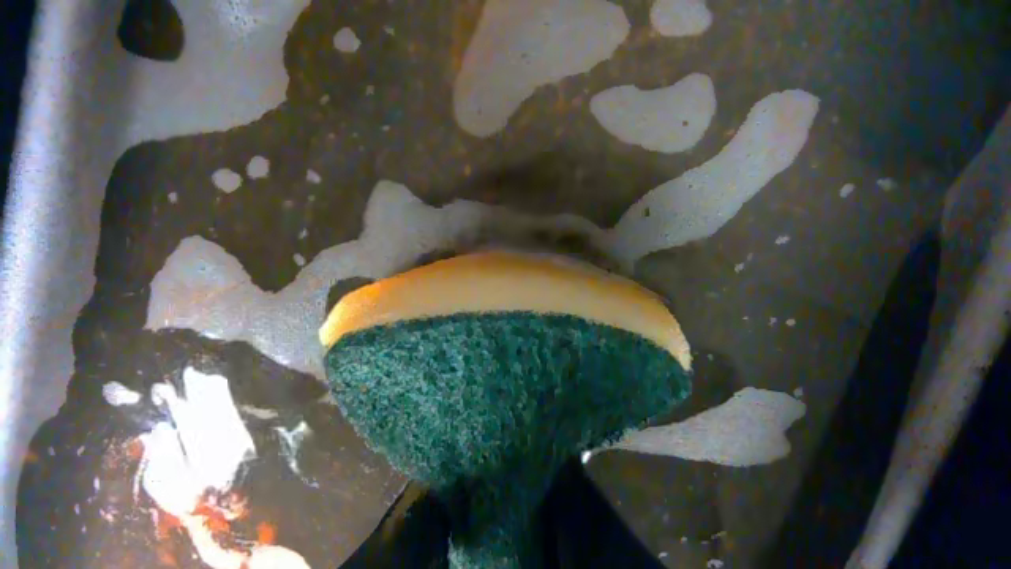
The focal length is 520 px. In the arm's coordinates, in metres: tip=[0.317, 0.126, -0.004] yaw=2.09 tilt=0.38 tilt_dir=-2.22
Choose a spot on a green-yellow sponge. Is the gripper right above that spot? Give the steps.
Green-yellow sponge: at (506, 372)
Going straight down, the gripper lands at: (503, 467)
Offset right in the picture ≈ 0.003 m
Offset up in the picture ≈ 0.024 m
Picture right, in the arm's axes = (cos(yaw), sin(yaw)) = (cos(2.09), sin(2.09)) = (-0.496, 0.868)
Picture up, in the arm's axes = (-sin(yaw), cos(yaw)) = (-0.868, -0.496)
Move = offset right × picture right + offset up × picture up = 0.003 × (-0.496, 0.868) + 0.024 × (-0.868, -0.496) = (-0.022, -0.009) m
Target = tip + move = (0.317, 0.126) + (-0.022, -0.009) = (0.295, 0.117) m
Length of the move = √((-0.022)² + (-0.009)²) = 0.024 m
Lined up (within 0.02 m)? 0.024 ≥ 0.02, so no
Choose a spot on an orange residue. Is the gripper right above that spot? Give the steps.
Orange residue: at (204, 511)
Going straight down, the gripper lands at: (503, 467)
Offset right in the picture ≈ -0.064 m
Offset up in the picture ≈ -0.016 m
Picture right, in the arm's axes = (cos(yaw), sin(yaw)) = (cos(2.09), sin(2.09)) = (-0.496, 0.868)
Picture up, in the arm's axes = (-sin(yaw), cos(yaw)) = (-0.868, -0.496)
Move = offset right × picture right + offset up × picture up = -0.064 × (-0.496, 0.868) + (-0.016) × (-0.868, -0.496) = (0.046, -0.048) m
Target = tip + move = (0.317, 0.126) + (0.046, -0.048) = (0.363, 0.078) m
Length of the move = √(0.046² + (-0.048)²) = 0.066 m
Lined up (within 0.02 m)? 0.066 ≥ 0.02, so no
